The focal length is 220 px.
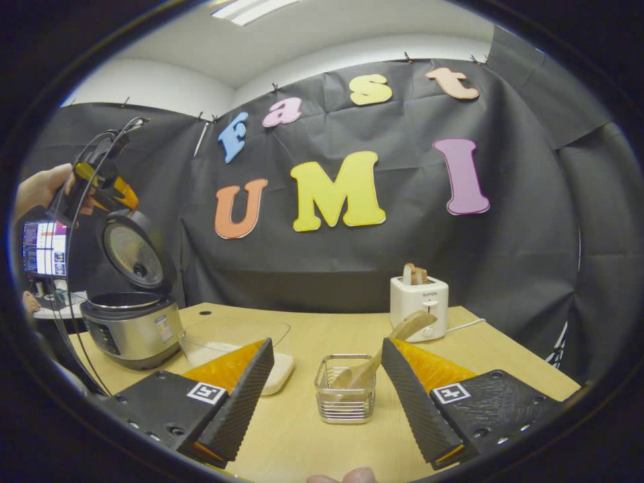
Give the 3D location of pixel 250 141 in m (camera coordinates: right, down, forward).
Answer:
(-0.388, -0.633, 1.057)

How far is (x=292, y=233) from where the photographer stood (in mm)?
856

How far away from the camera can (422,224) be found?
0.65 metres

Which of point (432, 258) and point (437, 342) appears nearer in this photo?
point (437, 342)

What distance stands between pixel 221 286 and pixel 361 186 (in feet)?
2.70

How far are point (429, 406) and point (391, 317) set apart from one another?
2.026ft

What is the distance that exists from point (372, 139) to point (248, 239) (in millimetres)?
698

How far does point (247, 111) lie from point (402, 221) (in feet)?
4.04

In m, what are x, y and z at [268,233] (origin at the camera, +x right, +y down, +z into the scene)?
(-0.220, -0.040, 0.901)

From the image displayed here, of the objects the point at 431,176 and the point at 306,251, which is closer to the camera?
the point at 431,176

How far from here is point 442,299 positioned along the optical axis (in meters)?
0.45

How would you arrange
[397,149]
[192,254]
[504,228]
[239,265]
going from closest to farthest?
[504,228] → [397,149] → [239,265] → [192,254]

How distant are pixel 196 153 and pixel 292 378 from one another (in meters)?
1.51

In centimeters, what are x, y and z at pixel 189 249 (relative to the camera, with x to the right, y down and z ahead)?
(-74.5, 3.5, 108.4)

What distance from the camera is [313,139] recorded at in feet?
2.85

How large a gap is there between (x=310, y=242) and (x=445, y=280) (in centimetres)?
50.3

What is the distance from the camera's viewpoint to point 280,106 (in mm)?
1006

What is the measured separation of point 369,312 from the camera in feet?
2.43

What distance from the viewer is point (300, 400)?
0.882 feet

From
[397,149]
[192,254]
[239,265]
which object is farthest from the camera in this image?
[192,254]

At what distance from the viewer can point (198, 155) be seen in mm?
1184

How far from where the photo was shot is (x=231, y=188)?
1.04m

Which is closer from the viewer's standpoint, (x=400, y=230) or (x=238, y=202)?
(x=400, y=230)
